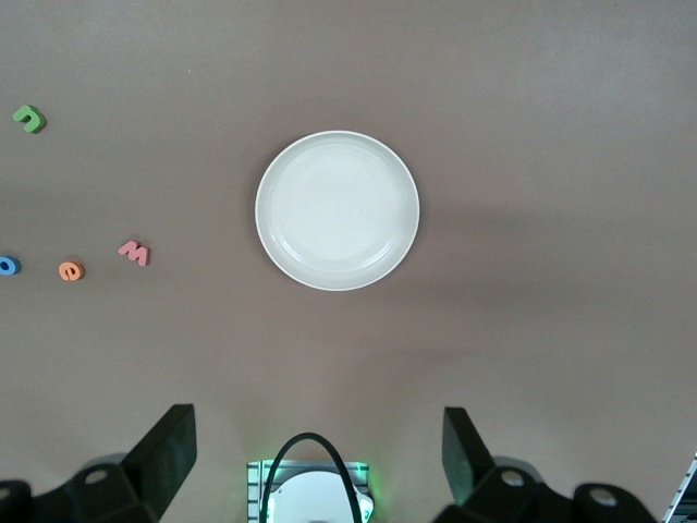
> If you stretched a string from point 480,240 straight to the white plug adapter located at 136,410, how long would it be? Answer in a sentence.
This image doesn't seem to have a white plug adapter in it.
> Calculate the distance from point 162,299 to point 110,324. Tell me briefly.
Around 8.5 centimetres, point to point.
